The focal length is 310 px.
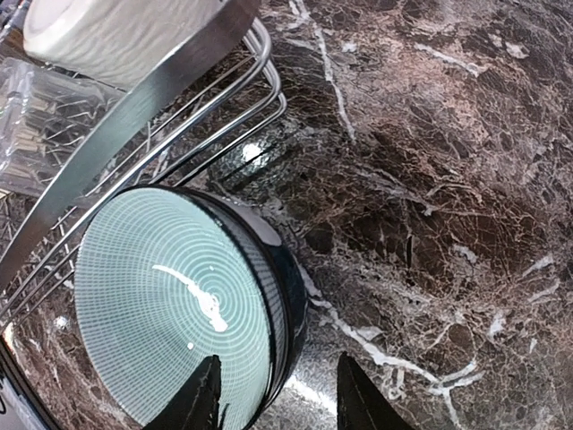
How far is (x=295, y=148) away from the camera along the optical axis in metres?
0.17

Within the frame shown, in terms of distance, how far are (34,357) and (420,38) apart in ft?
1.61

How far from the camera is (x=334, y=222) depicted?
0.17m

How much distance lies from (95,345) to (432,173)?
19.9 cm

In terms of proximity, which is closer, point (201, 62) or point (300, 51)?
point (201, 62)

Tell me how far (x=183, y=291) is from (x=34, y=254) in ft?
0.78

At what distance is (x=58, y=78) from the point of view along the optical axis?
0.370ft

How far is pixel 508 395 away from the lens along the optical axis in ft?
0.41

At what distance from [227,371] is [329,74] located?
0.17 m

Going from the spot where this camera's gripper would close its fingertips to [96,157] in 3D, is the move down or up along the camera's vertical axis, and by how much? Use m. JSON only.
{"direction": "up", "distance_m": 0.070}

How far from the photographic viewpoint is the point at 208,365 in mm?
83

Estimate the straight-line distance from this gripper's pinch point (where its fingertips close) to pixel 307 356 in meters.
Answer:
0.08

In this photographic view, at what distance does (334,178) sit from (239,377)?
4.51 inches

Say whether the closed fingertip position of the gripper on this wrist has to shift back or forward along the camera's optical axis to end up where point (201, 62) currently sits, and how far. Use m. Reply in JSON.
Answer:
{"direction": "back", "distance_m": 0.022}

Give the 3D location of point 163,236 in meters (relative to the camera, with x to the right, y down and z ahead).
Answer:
(-0.056, 0.010, 0.143)

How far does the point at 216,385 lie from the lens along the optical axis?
8.6 centimetres

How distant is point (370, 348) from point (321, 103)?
0.14 metres

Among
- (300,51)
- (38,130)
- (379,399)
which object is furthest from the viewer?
(300,51)

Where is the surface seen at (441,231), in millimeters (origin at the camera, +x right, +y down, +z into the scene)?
(86, 8, 147)

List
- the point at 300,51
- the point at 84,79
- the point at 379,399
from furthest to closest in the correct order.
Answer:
the point at 300,51
the point at 84,79
the point at 379,399

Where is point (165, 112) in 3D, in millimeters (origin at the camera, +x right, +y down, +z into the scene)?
(-82, -75, 205)

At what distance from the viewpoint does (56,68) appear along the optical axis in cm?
11.1

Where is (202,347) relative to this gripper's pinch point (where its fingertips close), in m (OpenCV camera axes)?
(-0.040, 0.018, 0.056)

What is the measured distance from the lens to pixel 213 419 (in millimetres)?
80

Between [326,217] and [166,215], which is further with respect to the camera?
[326,217]

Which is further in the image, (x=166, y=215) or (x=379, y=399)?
(x=166, y=215)

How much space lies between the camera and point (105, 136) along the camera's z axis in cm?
7.6
